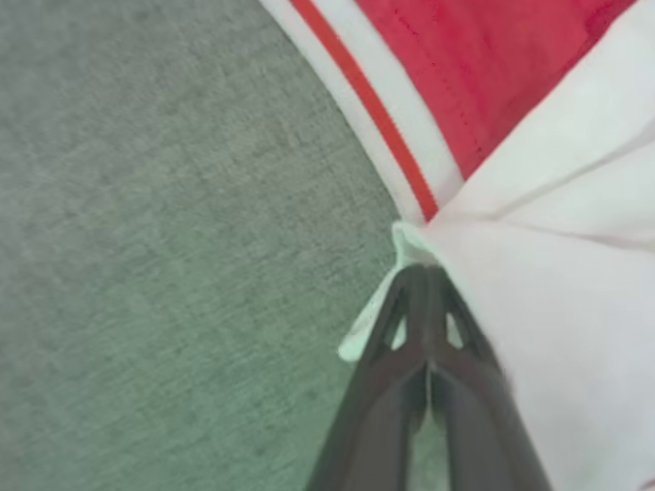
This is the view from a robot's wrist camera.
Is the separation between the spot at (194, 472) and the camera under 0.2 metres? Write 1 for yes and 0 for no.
1

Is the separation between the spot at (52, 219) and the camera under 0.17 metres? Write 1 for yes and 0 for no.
1

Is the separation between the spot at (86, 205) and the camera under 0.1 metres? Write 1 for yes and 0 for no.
0

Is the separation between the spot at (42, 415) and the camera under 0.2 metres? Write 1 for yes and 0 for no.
1

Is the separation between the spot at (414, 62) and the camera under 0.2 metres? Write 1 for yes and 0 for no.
1

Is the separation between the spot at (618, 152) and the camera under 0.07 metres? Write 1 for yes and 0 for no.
0

